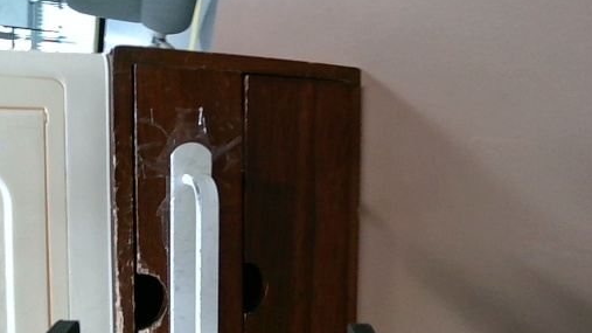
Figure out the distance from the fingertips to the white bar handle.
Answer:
15.6 cm
